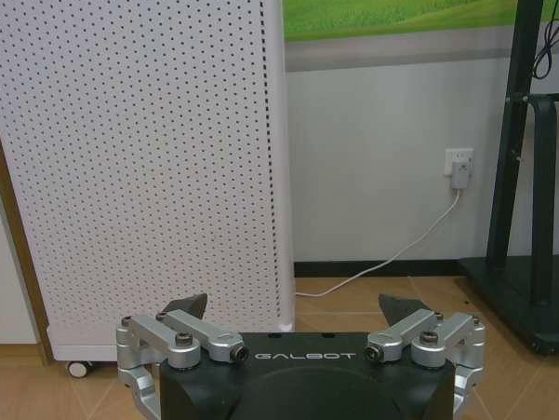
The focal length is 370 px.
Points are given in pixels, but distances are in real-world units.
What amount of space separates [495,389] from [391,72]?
2.867 feet

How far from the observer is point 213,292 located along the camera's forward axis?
759 mm

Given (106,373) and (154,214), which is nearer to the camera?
(154,214)

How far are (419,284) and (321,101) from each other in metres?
0.679

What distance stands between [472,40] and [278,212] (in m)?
0.829

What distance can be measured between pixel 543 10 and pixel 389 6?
42.2 centimetres

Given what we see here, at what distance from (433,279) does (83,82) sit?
115.9 centimetres

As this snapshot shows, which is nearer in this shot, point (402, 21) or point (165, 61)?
point (165, 61)

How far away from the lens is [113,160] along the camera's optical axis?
2.290ft

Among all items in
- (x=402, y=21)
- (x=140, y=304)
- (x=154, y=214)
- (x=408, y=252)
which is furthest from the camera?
(x=408, y=252)

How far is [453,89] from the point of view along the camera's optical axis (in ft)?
3.650

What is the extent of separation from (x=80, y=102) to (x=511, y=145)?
3.454 feet

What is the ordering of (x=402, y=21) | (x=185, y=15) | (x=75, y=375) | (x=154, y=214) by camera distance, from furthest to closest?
(x=402, y=21) → (x=75, y=375) → (x=154, y=214) → (x=185, y=15)

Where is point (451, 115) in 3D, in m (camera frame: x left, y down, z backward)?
(-0.528, -0.291, -1.132)

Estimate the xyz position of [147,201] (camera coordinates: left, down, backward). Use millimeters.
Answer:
(259, -16, -716)

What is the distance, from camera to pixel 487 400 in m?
0.747

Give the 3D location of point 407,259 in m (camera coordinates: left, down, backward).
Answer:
(-0.444, 0.171, -1.271)

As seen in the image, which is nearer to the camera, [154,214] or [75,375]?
[154,214]

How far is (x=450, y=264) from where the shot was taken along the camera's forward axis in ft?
4.127

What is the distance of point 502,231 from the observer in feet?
3.541

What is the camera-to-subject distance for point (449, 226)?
4.028ft

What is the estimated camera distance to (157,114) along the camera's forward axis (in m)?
0.668

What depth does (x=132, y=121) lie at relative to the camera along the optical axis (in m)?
0.674
